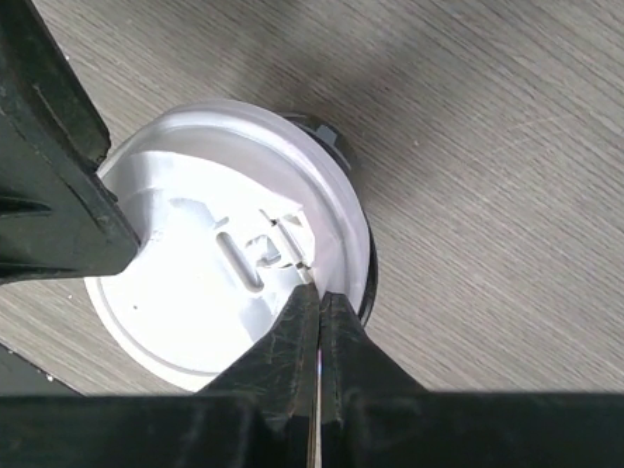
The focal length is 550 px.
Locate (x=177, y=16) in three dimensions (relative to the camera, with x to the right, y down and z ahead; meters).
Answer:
(-0.056, -0.092, 0.233)

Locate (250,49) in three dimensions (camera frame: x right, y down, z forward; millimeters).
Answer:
(-26, -78, 233)

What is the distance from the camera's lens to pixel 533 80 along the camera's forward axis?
216 mm

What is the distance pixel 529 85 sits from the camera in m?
0.217

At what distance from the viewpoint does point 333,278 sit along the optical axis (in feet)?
0.466

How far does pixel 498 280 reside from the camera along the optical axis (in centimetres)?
25.0

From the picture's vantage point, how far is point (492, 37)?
213 millimetres

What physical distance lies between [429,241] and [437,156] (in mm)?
39

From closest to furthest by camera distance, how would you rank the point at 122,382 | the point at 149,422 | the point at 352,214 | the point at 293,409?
1. the point at 149,422
2. the point at 293,409
3. the point at 352,214
4. the point at 122,382

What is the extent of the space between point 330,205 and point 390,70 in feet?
0.354

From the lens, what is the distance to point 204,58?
238 millimetres

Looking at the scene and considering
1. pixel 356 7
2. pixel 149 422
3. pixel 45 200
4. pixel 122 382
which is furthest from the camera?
pixel 122 382

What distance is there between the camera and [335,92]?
0.233 metres

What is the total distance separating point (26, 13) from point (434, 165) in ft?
0.529

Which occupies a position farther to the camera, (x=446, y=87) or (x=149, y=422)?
(x=446, y=87)

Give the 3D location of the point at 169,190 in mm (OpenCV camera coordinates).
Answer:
(-36, -11, 139)

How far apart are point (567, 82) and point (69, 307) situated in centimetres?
26.9

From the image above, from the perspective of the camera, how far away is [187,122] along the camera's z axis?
13.9 cm

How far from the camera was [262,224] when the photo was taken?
135 millimetres

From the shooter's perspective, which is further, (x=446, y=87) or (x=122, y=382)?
(x=122, y=382)

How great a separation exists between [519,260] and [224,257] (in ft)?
0.510

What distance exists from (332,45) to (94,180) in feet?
0.435

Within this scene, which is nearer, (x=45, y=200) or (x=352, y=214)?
(x=45, y=200)
